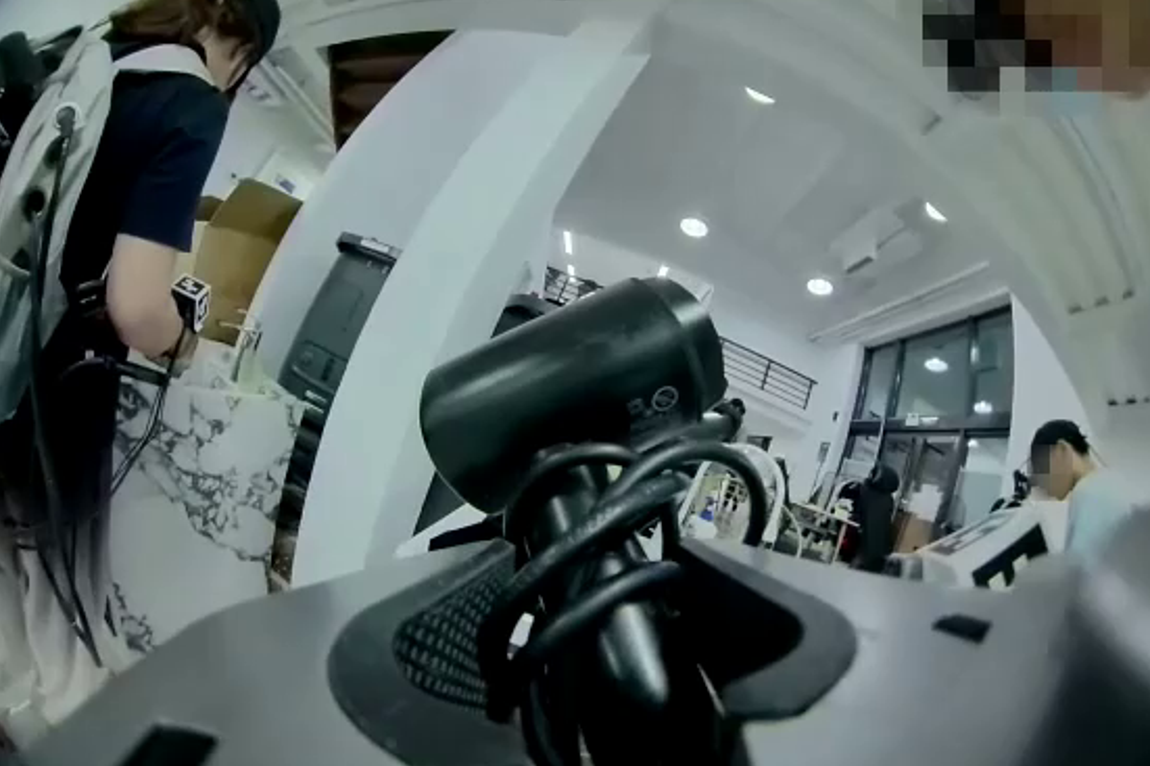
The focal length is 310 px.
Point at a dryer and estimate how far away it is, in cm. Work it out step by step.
Pixel: (579, 372)
Endpoints: (428, 454), (712, 325)
Apparent size = √((712 - 428)² + (454 - 325)²) = 312 px
Actual size ≈ 11.1 cm
Depth = focal length · actual size / apparent size = 310 · 11.1 / 312 = 11.0 cm
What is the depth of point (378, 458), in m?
0.605
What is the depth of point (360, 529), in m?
0.586
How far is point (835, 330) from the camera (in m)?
5.546
